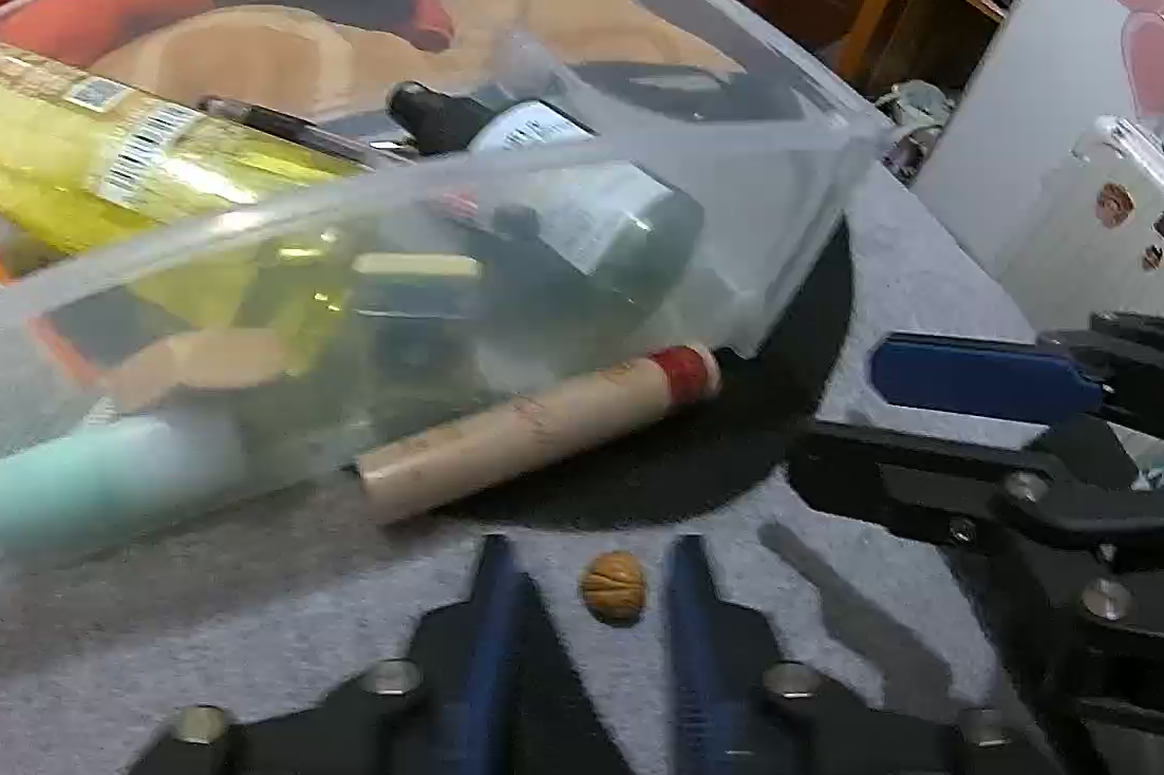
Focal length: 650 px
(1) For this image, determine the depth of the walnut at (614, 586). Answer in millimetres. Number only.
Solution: 119
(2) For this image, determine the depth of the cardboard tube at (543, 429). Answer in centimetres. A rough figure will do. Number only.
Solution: 13
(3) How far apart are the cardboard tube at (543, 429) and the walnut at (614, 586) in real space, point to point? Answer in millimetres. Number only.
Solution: 34
